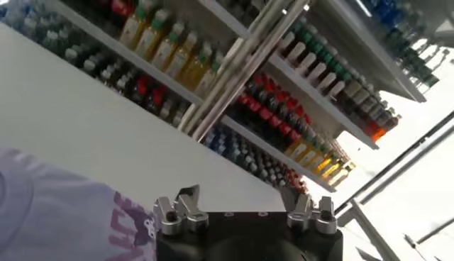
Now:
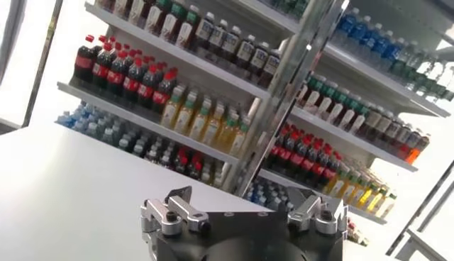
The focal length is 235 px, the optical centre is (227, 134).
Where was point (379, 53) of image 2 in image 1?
[380, 16]
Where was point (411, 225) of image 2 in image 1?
[356, 197]
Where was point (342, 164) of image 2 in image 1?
[310, 129]
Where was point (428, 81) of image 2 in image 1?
[418, 60]
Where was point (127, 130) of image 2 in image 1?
[80, 41]
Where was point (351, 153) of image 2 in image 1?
[321, 120]
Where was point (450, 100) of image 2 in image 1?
[430, 86]
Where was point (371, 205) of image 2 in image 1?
[326, 173]
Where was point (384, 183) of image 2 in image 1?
[344, 155]
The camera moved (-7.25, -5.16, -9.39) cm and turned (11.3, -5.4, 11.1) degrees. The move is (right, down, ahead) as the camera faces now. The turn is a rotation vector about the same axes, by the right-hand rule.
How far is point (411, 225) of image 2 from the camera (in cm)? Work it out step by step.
Same point in image 1: (356, 197)
Lens distortion: small
Without the rotation = (356, 197) rotated by (-11.3, 5.4, -11.1) degrees = (413, 223)
Shift in x = 413 - 411 = 2 px, too small to triangulate
Estimated depth ~ 126.4 cm
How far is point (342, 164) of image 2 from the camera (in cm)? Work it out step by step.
Same point in image 1: (310, 129)
Lens distortion: small
Without the rotation = (310, 129) rotated by (-11.3, 5.4, -11.1) degrees = (339, 157)
Shift in y = 157 - 164 = -7 px, too small to triangulate
Estimated depth ~ 131.3 cm
